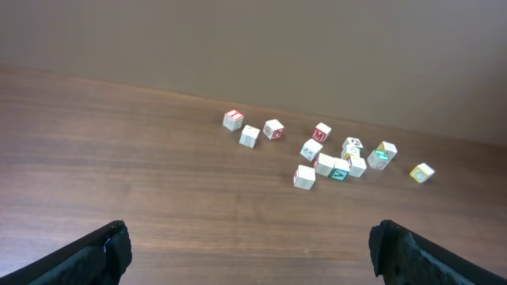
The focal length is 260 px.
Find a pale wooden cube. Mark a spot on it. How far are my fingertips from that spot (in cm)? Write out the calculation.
Where the fingertips would meet: pixel (251, 234), depth ≈ 9.5 cm
Pale wooden cube: pixel (303, 182), depth ≈ 45.9 cm
Forward = object depth − fingertip depth = 45.9 − 9.5 = 36.4 cm
Right of the fingertips ≈ 9.0 cm
Down from the fingertips ≈ 3.7 cm
Total distance = √(forward² + right² + down²) = √(36.4² + 9.0² + 3.7²) = 37.7 cm
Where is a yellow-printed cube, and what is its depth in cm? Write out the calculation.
Location: (421, 173)
Opposite edges: (415, 179), (428, 166)
Span in pixels = √((428 − 415)² + (179 − 166)²) = 18 px
Actual span ≈ 4.1 cm
Distance from the camera = focal length × actual span / span in pixels = 260 × 4.1 / 18 = 59.2 cm
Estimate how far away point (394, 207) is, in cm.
49.1
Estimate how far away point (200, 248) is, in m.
0.344
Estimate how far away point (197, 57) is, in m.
0.558
